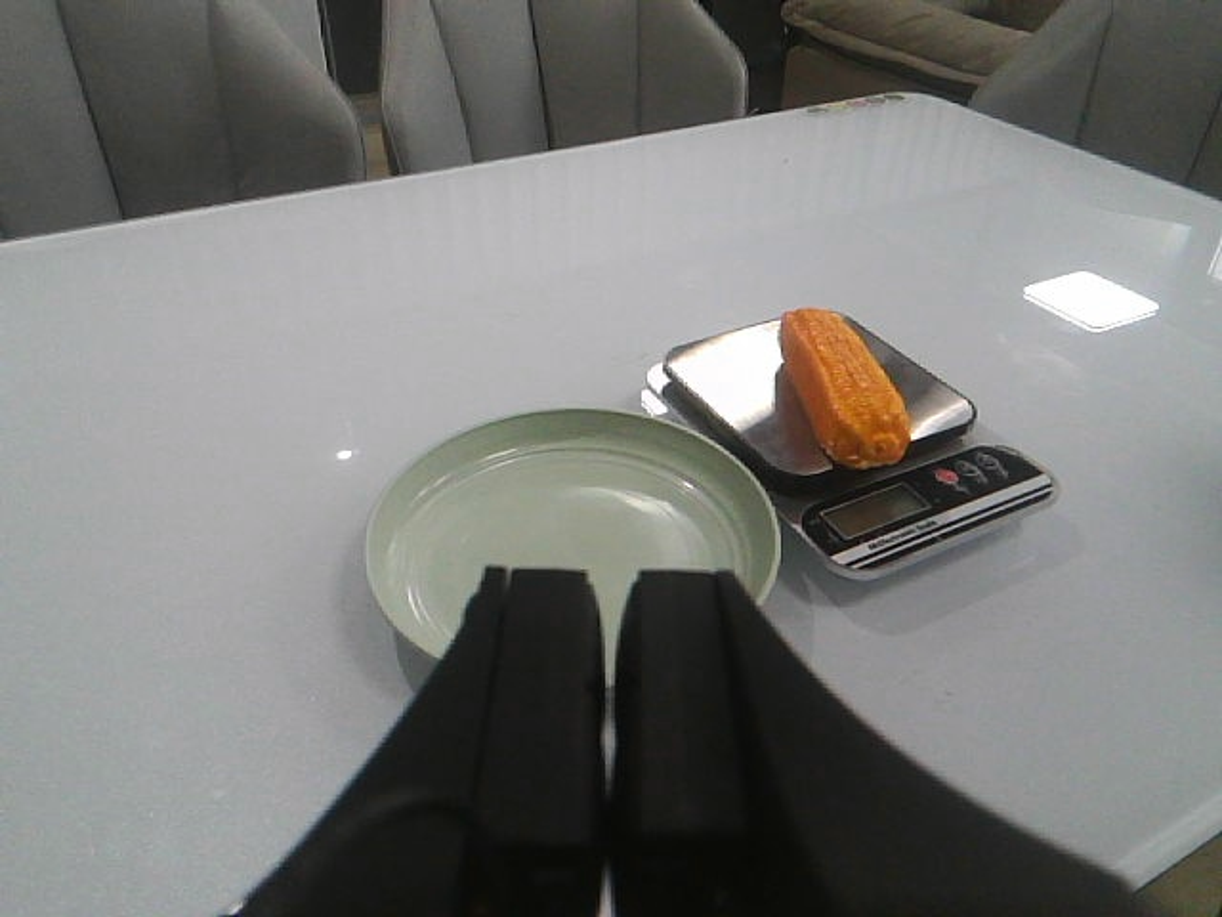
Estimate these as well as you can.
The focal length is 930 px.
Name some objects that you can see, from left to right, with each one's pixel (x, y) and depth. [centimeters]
- gray chair: [146, 107]; 106.6 cm
- gray chair: [464, 81]; 120.6 cm
- light green plate: [610, 495]; 50.8 cm
- digital kitchen scale: [949, 488]; 48.5 cm
- gray chair: [1133, 83]; 110.1 cm

